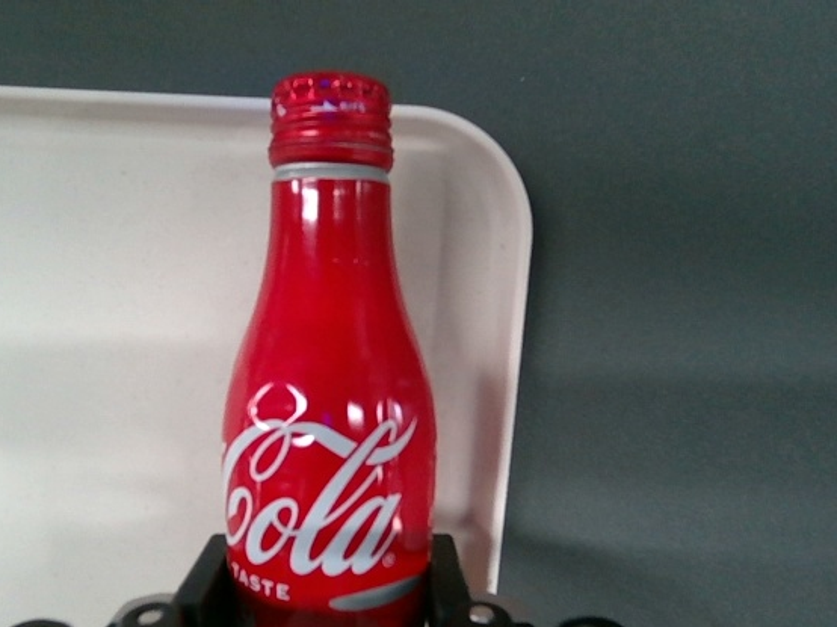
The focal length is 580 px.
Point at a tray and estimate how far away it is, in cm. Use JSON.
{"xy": [70, 237], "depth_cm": 18.1}
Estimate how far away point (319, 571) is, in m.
0.116
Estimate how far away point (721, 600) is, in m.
0.175
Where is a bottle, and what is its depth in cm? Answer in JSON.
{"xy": [328, 423], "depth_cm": 11.4}
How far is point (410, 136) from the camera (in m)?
0.172
